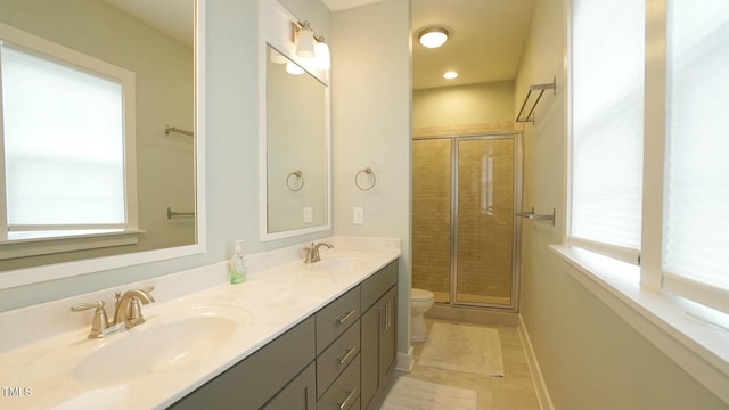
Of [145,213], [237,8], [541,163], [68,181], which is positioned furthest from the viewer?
[541,163]

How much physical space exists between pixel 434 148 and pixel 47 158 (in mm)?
3334

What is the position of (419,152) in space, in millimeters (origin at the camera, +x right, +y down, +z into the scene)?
(679, -651, 3684)

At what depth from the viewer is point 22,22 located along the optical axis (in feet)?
2.61

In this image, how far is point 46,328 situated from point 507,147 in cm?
368

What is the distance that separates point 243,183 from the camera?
151 centimetres

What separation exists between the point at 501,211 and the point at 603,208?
7.87 ft

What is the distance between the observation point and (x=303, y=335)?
984 millimetres

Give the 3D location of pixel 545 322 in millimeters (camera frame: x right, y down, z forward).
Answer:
(1136, 742, 1888)

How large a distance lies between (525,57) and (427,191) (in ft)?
5.46

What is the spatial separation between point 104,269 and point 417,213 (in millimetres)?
3139

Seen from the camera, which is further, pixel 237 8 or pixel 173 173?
pixel 237 8

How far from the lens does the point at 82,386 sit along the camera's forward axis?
0.61 meters

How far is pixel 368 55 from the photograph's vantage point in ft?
7.39

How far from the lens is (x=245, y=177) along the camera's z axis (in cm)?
152

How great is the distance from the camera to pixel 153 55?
44.1 inches

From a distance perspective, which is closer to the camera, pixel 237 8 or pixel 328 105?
pixel 237 8

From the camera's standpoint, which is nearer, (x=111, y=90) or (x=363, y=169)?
(x=111, y=90)

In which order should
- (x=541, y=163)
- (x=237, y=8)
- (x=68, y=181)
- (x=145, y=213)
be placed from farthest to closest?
(x=541, y=163) → (x=237, y=8) → (x=145, y=213) → (x=68, y=181)

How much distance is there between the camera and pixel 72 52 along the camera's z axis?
907 millimetres

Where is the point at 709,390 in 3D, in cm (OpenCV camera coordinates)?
(57, 31, 50)

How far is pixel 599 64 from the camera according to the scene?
1.13 meters

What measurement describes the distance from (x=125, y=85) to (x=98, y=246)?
0.55 metres
